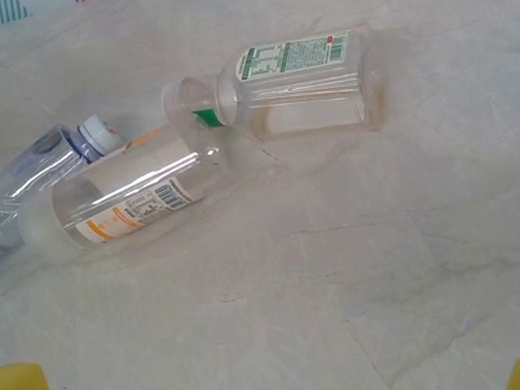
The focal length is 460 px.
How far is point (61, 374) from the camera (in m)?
0.325
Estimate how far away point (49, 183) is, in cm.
36.6
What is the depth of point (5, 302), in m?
0.380
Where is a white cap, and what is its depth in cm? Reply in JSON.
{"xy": [101, 136], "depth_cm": 37.7}
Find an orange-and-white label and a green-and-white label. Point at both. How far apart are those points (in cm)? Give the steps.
Orange-and-white label: pixel (165, 197), depth ≈ 31.5 cm
Green-and-white label: pixel (262, 62), depth ≈ 30.7 cm
Difference across the image ≈ 11.2 cm
Depth difference = 31.5 - 30.7 = 0.8 cm
Straight-line distance = √(difference across the image² + depth difference²) = √(11.2² + 0.8²) = 11.2 cm
